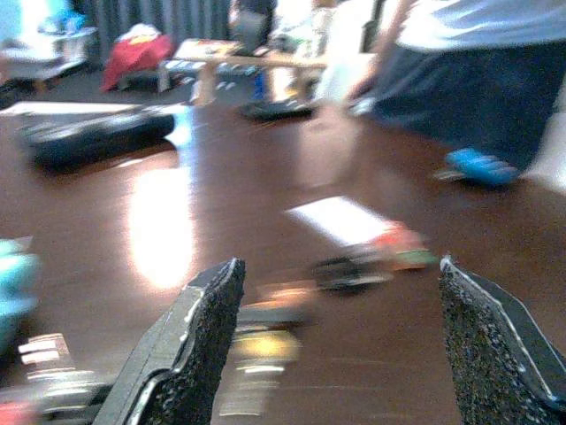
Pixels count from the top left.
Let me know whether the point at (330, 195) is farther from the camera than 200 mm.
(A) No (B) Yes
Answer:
(B) Yes
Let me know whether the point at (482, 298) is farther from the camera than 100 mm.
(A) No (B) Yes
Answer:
(A) No
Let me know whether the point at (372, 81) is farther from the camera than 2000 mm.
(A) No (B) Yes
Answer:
(A) No
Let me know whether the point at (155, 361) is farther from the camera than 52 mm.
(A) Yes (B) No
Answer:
(A) Yes
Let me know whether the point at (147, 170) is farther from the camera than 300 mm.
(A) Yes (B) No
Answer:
(A) Yes
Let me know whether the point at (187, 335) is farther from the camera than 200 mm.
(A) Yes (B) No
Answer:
(B) No
